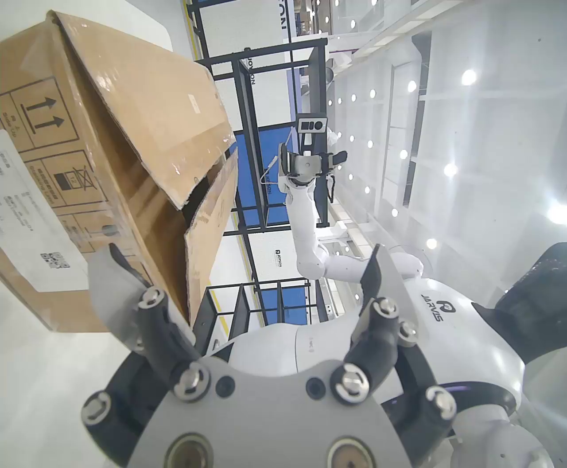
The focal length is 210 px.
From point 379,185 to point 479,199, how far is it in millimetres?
2465

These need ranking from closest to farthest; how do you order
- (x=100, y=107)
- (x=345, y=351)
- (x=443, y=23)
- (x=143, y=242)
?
(x=100, y=107) → (x=143, y=242) → (x=345, y=351) → (x=443, y=23)

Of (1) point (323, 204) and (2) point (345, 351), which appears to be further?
(1) point (323, 204)

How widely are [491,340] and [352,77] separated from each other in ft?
25.071

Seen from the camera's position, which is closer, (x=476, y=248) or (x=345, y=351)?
(x=345, y=351)

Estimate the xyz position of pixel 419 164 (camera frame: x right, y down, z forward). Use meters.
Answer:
(3.271, -1.624, 4.547)

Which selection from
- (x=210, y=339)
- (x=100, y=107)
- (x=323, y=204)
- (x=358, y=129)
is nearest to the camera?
(x=100, y=107)

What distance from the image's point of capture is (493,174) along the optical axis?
3.221m

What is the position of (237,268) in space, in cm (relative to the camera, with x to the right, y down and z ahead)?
(-51.2, 47.5, 326.4)

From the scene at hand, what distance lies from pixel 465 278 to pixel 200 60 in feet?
17.183

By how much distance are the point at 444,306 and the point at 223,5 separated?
337.9 centimetres

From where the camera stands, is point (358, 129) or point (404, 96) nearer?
point (404, 96)

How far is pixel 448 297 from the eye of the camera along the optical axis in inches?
17.37

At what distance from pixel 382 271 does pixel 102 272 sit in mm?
121

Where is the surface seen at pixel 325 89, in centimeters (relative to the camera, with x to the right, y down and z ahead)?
(21.8, -59.5, 82.9)

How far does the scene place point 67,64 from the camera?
9.1cm

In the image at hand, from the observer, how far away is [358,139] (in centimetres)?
624.6

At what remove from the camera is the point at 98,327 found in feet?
0.677

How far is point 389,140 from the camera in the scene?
17.126ft

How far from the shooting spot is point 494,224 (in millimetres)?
3305

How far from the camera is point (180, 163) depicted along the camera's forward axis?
0.172m

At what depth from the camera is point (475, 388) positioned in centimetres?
32.7

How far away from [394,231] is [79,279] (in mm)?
6427
